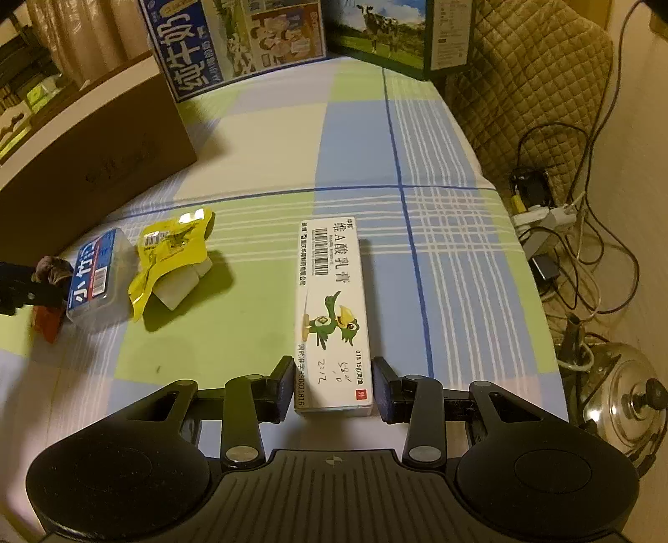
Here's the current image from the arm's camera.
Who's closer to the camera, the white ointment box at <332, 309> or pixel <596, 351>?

The white ointment box at <332, 309>.

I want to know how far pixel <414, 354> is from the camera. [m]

0.181 meters.

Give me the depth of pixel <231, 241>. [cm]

24.2 centimeters.

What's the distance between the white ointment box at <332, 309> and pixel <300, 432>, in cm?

7.4 centimeters.

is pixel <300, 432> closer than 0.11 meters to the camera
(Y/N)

N.

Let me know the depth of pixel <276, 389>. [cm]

10.2 centimeters.

